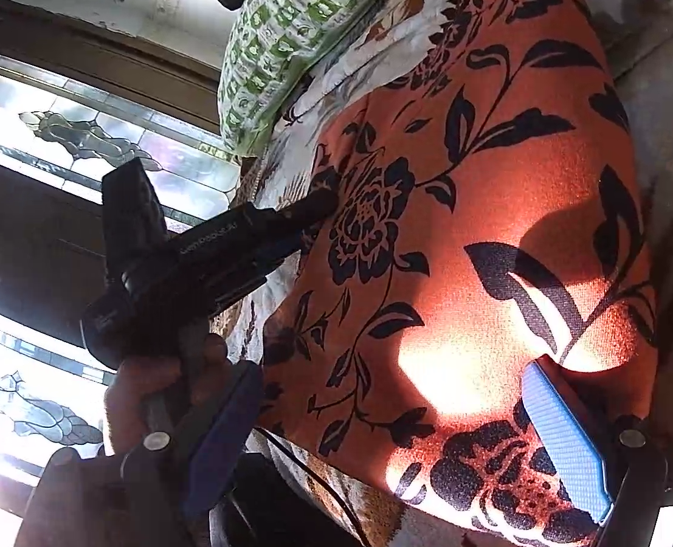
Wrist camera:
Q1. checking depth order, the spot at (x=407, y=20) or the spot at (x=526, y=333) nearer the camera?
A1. spot at (x=526, y=333)

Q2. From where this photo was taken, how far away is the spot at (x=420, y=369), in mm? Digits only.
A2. 140

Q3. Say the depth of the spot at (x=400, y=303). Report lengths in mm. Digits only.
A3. 159

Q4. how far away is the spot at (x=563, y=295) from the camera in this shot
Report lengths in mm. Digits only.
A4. 93

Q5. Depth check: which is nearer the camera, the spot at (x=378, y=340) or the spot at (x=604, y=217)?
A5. spot at (x=604, y=217)

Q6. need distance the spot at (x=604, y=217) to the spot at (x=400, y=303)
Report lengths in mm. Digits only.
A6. 92

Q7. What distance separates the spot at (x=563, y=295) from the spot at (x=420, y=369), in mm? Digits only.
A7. 65

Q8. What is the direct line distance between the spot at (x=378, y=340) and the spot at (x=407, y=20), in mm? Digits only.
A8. 375

